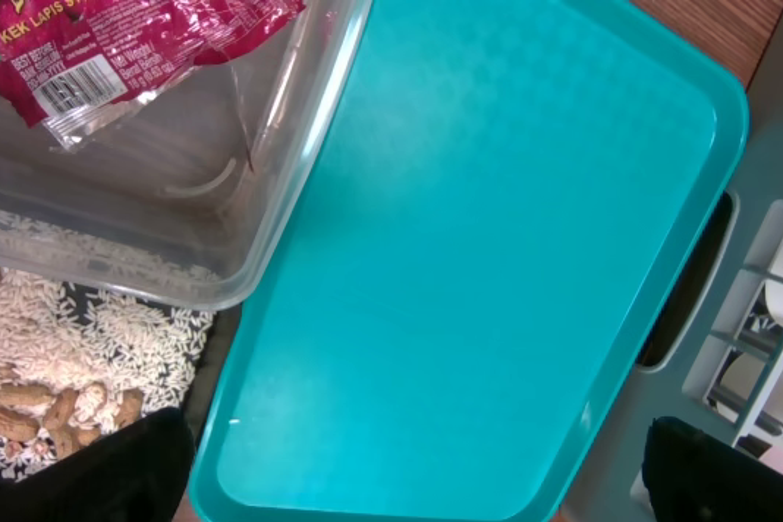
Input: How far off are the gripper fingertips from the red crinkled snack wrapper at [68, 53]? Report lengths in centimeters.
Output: 21.4 cm.
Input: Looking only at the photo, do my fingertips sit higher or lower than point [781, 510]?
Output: Higher.
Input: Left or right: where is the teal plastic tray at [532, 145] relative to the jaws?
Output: Right.
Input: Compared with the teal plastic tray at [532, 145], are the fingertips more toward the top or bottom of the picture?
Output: Bottom.
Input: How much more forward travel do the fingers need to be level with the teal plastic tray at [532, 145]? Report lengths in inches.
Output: 9.7 in.
